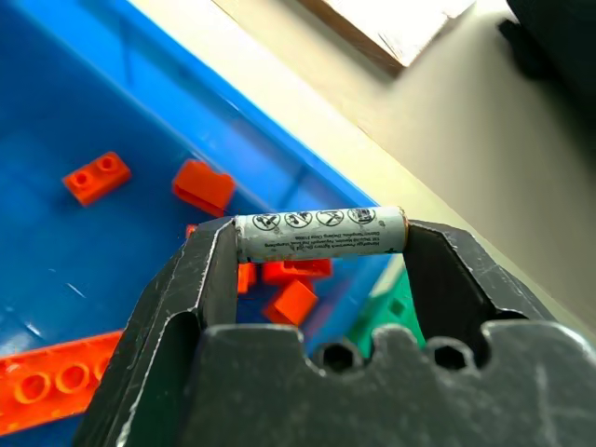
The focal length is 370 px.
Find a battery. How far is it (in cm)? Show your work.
Location: (321, 233)
Edge pixels: (320, 210), (323, 258)
Span in pixels = √((323 - 320)² + (258 - 210)²) = 48 px
True span ≈ 1.4 cm
Distance = focal length × true span / span in pixels = 370 × 1.4 / 48 = 10.8 cm
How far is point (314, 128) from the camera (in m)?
0.259
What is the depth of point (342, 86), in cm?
27.9
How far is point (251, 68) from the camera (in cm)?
26.1
